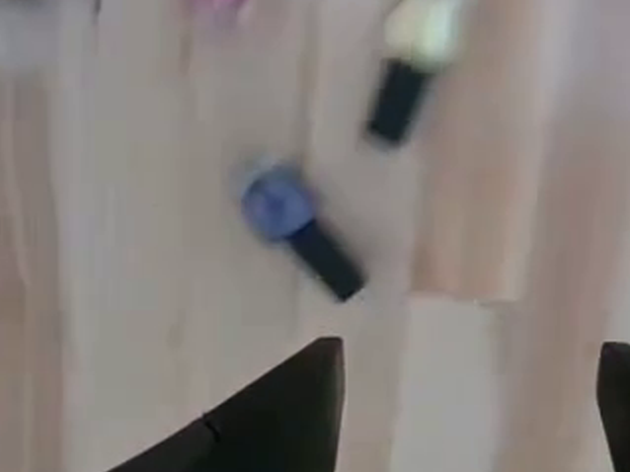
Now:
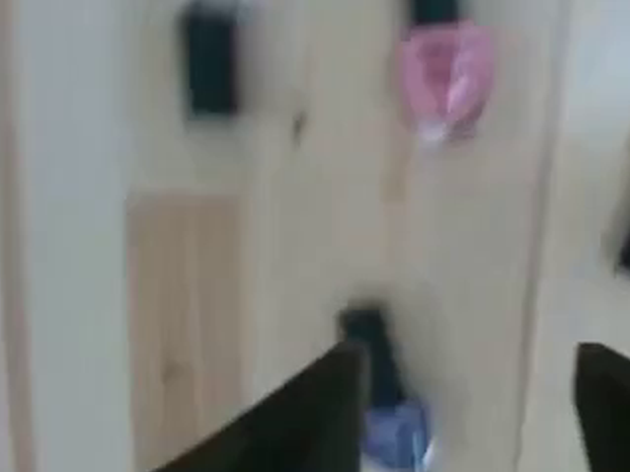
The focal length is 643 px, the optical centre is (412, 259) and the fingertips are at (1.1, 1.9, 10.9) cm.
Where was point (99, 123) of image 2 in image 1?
out of view
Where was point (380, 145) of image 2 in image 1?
[168, 23]
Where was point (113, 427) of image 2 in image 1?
out of view
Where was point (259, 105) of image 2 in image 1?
out of view
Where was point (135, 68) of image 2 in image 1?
out of view
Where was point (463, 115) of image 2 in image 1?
out of view
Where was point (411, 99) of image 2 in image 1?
out of view
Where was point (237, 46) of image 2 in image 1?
out of view
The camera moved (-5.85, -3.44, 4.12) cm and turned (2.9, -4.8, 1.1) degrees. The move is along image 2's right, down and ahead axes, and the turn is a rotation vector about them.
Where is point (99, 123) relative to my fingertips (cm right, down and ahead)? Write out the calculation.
Match in image 1: out of view, so can't triangulate
Estimated depth ~ 19.6 cm
Right of the camera = (x - centre x) * depth / focal length = (99 - 412) * 19.6 / 643 = -9.5 cm
Down from the camera = (y - centre y) * depth / focal length = (123 - 259) * 19.6 / 643 = -4.1 cm
From the fingertips = (right, down, depth) - fingertips = (-9.5, -4.1, 19.6) - (1.1, 1.9, 10.9) = (-10.6, -6.0, 8.7) cm
Between the fingers? no
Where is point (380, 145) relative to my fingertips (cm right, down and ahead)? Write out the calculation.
Match in image 1: (168, 23)
Lens distortion: small
Corrected for the turn = (168, 23) rotated by (-2.9, 4.8, -1.1) degrees = (227, 69)
Shift in x = 227 - 380 = -153 px
Pixels from centre = 227 - 412 = -185 px
Depth = (focal length * move right - pixels from centre * move ahead) / shift = (643 * (-5.85) - (-185) * 4.12) / (-153) = (-3761.55 - (-762.2)) / (-153) = -2999.35 / (-153) = 19.6 cm
Right of the camera = (x - centre x) * depth / focal length = (380 - 412) * 19.6 / 643 = -1.0 cm
Down from the camera = (y - centre y) * depth / focal length = (145 - 259) * 19.6 / 643 = -3.5 cm
From the fingertips = (right, down, depth) - fingertips = (-1.0, -3.5, 19.6) - (1.1, 1.9, 10.9) = (-2.1, -5.4, 8.7) cm
Between the fingers? no
